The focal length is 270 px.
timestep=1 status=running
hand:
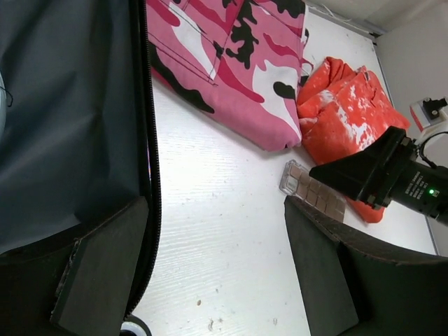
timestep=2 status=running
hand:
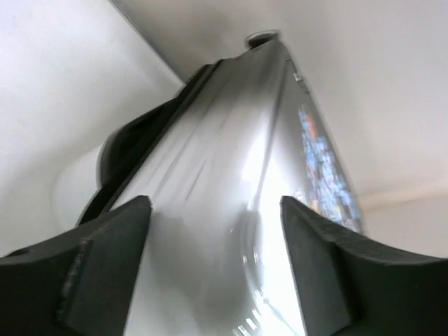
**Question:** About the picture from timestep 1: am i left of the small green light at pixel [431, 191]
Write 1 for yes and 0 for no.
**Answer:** 1

